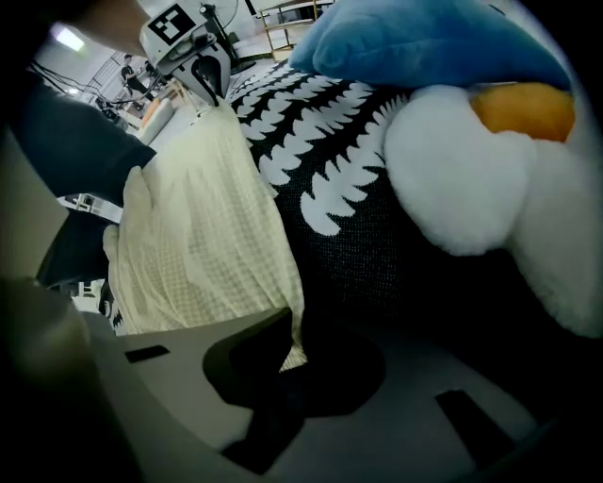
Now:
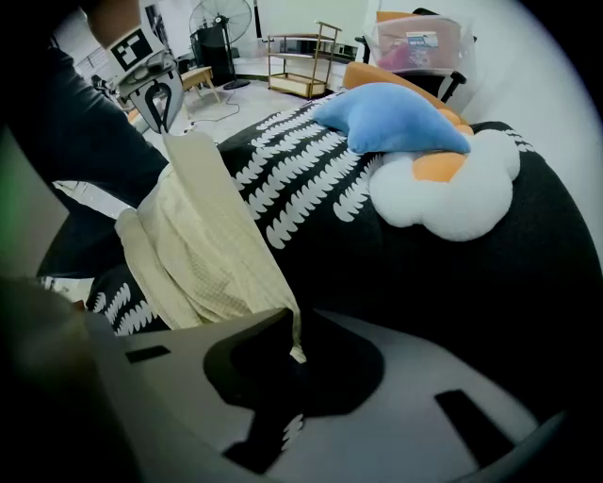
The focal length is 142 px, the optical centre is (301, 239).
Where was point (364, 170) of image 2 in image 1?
[373, 119]
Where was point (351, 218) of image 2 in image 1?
[336, 227]
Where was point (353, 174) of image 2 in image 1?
[350, 128]
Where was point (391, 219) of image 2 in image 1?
[436, 232]
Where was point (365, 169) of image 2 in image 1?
[375, 117]
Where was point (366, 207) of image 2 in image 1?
[374, 198]
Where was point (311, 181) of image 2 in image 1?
[264, 157]
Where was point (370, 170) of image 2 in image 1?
[387, 118]
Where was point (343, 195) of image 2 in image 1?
[321, 175]
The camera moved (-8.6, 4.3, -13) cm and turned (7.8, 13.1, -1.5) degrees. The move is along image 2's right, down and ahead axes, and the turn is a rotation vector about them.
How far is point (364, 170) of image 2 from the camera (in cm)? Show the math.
Same point in image 1: (373, 119)
Lens distortion: too large to triangulate
Depth: about 27.2 cm
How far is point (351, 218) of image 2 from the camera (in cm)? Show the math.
Same point in image 1: (336, 227)
Lens distortion: small
Corrected for the turn = (336, 227) rotated by (-7.8, -13.1, 1.5) degrees = (303, 247)
Parallax in x = 303 - 351 = -48 px
Pixels from centre = 303 - 301 = 2 px
Depth = (focal length * move right - pixels from centre * move ahead) / parallax = (142 * (-8.6) - 2 * (-13)) / (-48) = (-1221.2 - (-26)) / (-48) = -1195.2 / (-48) = 24.9 cm
